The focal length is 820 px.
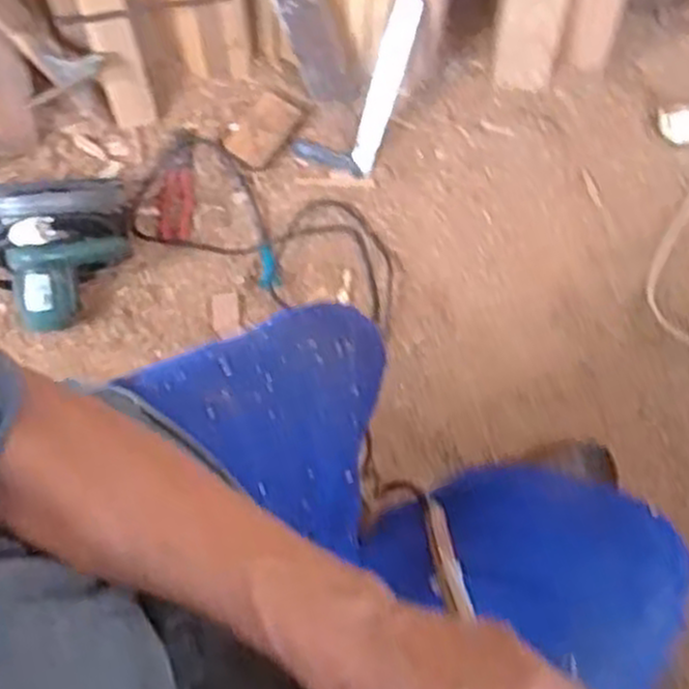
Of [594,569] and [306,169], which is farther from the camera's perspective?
[306,169]

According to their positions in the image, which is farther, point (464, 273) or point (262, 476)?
point (464, 273)

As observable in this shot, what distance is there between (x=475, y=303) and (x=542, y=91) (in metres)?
0.35

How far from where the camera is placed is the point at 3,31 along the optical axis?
1.22 m

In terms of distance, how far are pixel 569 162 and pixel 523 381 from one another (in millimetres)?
352

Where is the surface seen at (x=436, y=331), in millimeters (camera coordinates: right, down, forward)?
(146, -25, 1264)

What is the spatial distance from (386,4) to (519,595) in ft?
3.04

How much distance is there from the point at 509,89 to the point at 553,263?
0.944 ft

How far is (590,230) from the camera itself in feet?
4.07

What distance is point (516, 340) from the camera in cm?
124.8

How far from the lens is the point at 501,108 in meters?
1.26

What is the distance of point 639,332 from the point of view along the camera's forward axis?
1211 millimetres

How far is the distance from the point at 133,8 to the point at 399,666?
1070mm

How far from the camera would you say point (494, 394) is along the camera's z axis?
1.23m

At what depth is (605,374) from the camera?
3.986 feet

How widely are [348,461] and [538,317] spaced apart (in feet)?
2.30

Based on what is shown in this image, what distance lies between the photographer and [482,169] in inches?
50.19

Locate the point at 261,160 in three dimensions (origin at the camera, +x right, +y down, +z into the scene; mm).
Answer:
(-130, -302, 1316)

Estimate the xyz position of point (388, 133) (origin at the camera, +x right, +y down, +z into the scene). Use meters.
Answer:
(0.073, -0.344, 1.293)

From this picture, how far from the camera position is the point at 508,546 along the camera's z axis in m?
0.55
